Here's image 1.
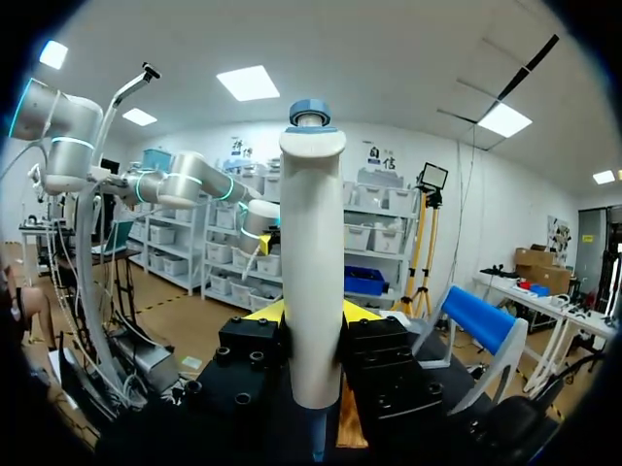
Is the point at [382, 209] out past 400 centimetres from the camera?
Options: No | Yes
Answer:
No
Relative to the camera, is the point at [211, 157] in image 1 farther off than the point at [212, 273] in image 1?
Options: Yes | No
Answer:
Yes
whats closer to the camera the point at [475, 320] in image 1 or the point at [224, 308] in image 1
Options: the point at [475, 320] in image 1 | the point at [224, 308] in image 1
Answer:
the point at [475, 320] in image 1
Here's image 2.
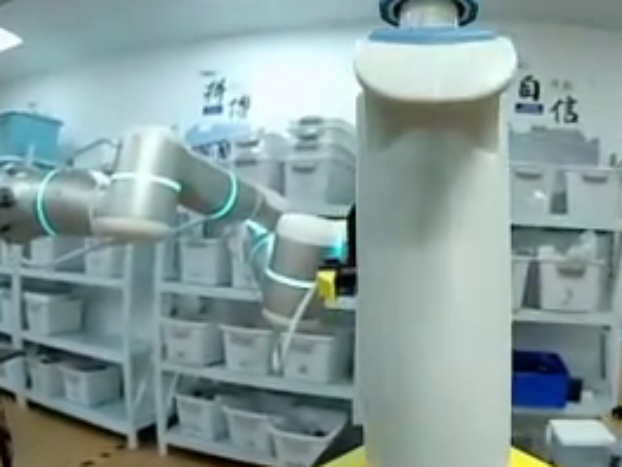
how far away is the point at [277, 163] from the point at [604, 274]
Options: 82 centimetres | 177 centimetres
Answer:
177 centimetres
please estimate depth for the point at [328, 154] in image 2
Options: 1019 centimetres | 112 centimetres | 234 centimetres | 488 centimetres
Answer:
234 centimetres
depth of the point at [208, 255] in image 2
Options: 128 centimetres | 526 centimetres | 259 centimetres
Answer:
259 centimetres
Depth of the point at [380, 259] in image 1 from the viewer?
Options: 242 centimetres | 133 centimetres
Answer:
242 centimetres
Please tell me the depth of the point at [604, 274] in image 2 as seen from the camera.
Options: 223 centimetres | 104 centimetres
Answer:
223 centimetres
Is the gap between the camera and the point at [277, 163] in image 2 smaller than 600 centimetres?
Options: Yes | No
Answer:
Yes
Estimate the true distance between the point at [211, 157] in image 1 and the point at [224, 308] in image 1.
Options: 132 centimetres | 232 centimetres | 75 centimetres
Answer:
232 centimetres
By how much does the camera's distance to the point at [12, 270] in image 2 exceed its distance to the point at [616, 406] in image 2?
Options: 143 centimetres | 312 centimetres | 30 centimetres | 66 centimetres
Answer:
143 centimetres
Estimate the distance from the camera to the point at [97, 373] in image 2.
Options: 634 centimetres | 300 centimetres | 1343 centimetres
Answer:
300 centimetres
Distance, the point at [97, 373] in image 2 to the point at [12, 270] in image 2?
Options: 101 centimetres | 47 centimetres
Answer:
101 centimetres
